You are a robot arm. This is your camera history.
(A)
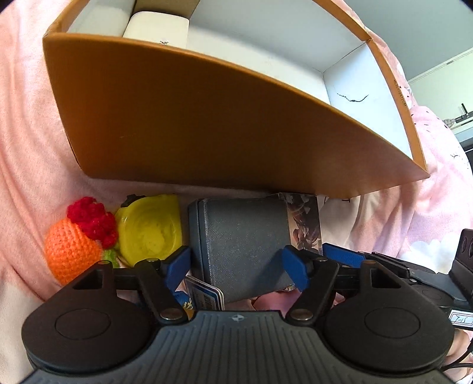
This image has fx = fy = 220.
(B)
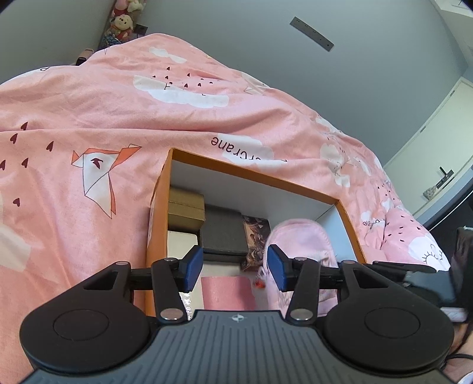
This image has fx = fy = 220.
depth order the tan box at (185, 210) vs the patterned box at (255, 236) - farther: patterned box
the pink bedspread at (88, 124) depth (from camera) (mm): 276
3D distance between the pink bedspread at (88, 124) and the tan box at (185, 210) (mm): 217
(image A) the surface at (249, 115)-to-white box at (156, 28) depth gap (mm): 65
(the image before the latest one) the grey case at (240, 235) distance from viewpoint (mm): 139
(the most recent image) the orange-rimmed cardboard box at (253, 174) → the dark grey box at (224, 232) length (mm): 89
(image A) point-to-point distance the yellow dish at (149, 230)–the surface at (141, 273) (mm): 47
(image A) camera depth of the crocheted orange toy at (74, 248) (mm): 82
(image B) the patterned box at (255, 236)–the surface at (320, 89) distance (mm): 1947
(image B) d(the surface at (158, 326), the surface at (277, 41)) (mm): 2030
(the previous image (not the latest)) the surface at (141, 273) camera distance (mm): 84
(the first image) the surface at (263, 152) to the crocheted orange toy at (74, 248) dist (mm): 107
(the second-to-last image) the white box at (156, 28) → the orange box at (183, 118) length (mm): 147
